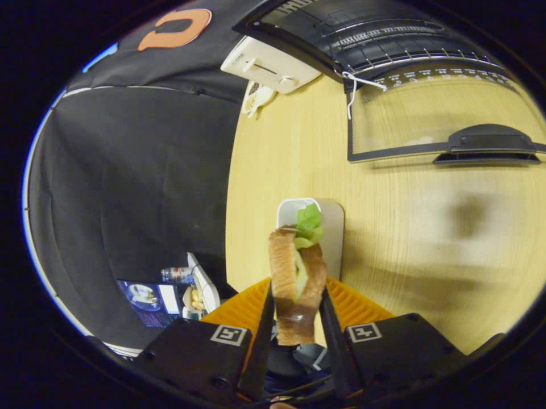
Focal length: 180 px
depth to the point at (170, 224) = 77.8 centimeters.
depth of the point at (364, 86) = 17.1 centimeters.
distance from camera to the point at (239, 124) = 47.5 centimeters.
